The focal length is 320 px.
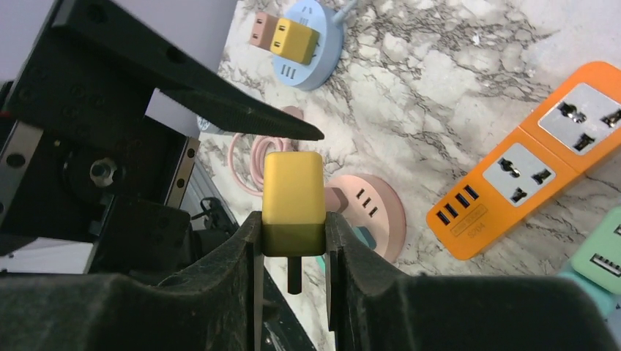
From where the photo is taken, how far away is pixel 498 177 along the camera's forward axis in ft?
0.76

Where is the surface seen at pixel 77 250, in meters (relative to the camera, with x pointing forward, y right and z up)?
(0.422, -0.317, -0.098)

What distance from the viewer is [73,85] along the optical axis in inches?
5.36

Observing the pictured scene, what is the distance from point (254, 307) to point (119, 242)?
0.11 m

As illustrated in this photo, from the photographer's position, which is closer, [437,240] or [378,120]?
[437,240]

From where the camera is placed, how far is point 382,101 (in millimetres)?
343

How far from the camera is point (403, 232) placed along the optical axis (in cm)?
31.6

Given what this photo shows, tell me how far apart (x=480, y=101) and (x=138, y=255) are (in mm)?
278

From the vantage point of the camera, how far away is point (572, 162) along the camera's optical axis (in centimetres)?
19.9

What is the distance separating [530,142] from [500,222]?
0.197 feet

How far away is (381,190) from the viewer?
318mm

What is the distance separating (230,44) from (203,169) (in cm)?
26.4

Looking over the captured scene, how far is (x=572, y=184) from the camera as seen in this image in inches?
8.22

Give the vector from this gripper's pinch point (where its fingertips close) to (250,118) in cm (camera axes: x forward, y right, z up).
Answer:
(1.2, -2.5, 4.8)

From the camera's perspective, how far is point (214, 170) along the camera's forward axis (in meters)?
0.65

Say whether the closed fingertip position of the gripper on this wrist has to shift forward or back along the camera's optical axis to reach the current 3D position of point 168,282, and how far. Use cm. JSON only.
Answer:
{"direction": "back", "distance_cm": 7.9}

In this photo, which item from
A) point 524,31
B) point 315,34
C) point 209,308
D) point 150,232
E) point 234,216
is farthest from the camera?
point 234,216

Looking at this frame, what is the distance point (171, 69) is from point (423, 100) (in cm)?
23.8

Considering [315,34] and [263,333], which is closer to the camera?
[315,34]

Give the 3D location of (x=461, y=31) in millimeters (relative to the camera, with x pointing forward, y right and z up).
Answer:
(281, 133, 131)

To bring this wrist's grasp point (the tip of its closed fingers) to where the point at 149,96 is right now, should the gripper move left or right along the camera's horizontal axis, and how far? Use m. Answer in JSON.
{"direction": "left", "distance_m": 0.079}

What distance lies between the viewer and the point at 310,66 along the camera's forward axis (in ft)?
1.26

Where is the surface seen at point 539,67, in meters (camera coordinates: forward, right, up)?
(0.237, 0.171, 0.083)

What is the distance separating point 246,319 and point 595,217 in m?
0.25

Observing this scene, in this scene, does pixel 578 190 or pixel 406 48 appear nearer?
pixel 578 190

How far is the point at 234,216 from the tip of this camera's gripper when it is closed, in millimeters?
458

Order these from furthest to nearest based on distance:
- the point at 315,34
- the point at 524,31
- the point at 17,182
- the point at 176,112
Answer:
the point at 176,112, the point at 315,34, the point at 524,31, the point at 17,182
